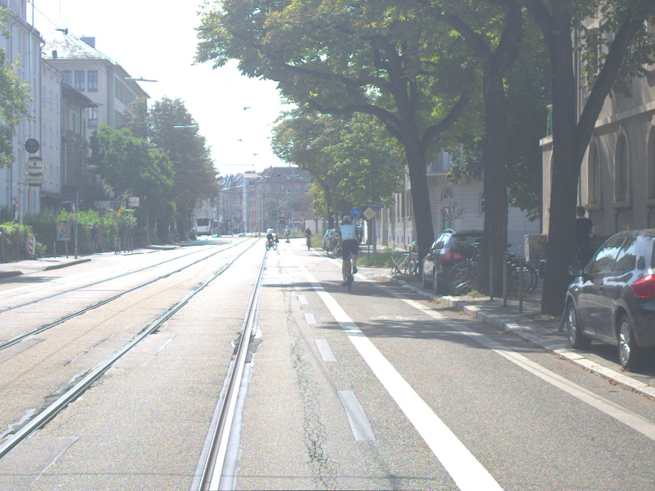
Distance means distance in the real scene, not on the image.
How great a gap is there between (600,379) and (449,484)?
6886mm

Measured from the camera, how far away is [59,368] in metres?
15.0

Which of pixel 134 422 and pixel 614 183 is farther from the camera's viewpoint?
pixel 614 183

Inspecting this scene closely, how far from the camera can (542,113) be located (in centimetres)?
5284

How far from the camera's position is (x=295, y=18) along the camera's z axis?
123 ft

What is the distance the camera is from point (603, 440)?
10.5 metres

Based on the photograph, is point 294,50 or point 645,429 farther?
point 294,50

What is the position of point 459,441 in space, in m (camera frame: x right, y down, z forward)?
(0.94, 1.40, 10.10)

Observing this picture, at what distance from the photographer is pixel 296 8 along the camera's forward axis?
39.8 m

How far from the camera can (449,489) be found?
8.19m

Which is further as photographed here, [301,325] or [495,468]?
[301,325]

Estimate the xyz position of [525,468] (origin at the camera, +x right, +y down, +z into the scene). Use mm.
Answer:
(1295, 1449, 9191)

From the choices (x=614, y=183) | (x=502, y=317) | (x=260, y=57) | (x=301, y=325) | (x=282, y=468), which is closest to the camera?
(x=282, y=468)

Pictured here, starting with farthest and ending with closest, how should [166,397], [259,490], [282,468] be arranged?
[166,397] > [282,468] > [259,490]

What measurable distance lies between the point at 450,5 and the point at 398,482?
1958 centimetres

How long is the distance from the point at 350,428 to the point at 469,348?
7.40 m

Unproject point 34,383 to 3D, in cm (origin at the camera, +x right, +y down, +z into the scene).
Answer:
(-285, 133, 1357)

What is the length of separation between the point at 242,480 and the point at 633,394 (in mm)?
6283

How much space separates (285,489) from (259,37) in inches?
1288

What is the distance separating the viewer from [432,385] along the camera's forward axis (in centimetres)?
1363

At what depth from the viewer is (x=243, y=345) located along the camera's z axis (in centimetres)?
1807

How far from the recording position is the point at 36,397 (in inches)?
489

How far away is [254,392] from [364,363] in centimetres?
315
